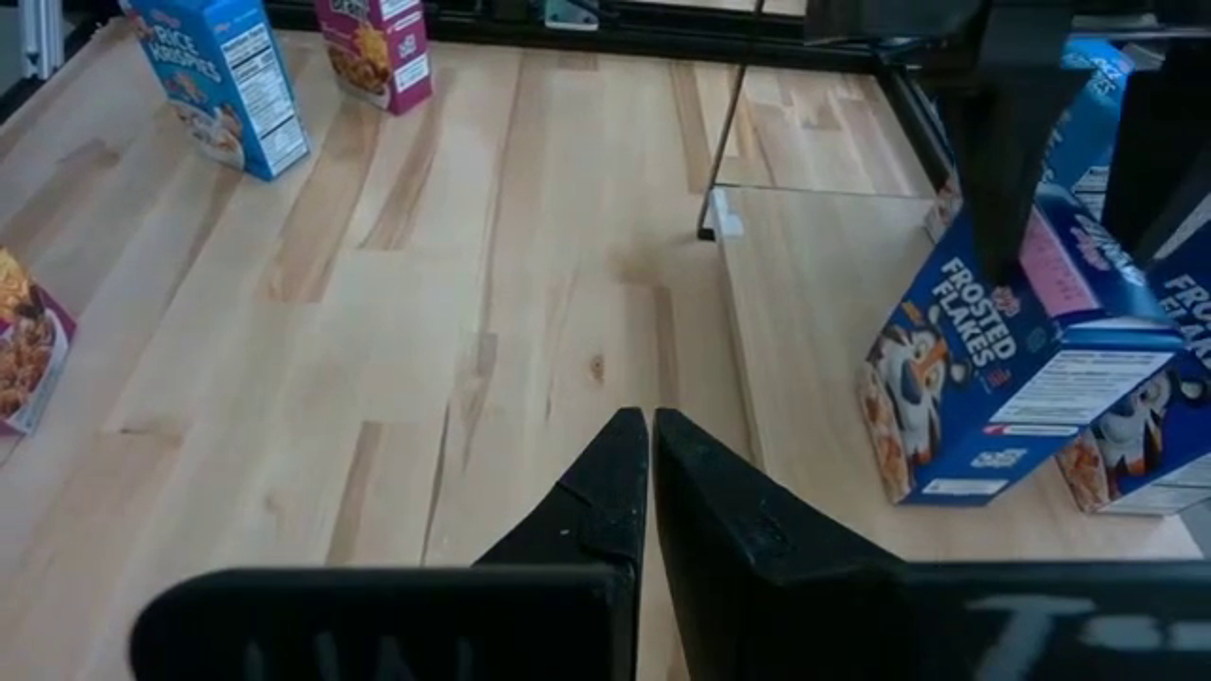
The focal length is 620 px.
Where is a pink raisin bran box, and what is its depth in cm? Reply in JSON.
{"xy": [371, 29], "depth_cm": 44.7}
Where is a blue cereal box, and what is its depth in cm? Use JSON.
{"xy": [1138, 462], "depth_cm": 25.6}
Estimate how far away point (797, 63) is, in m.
0.602
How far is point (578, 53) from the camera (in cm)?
58.7
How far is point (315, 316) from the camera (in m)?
0.370
